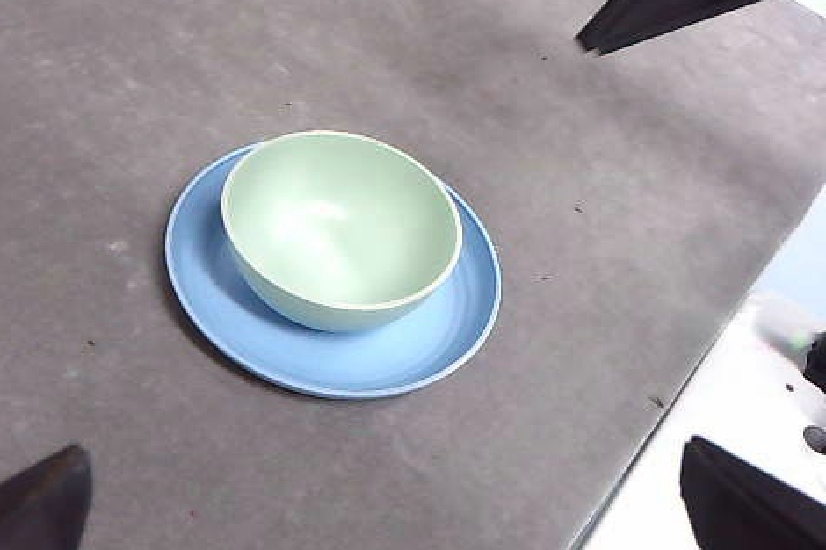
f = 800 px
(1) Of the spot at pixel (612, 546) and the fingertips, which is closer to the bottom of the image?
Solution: The spot at pixel (612, 546).
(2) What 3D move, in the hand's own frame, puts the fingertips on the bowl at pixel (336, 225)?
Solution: 1.4 inches to the left, then 3.1 inches down, then 15.1 inches forward.
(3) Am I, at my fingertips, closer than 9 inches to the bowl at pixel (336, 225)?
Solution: No.
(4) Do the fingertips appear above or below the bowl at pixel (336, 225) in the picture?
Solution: Below.
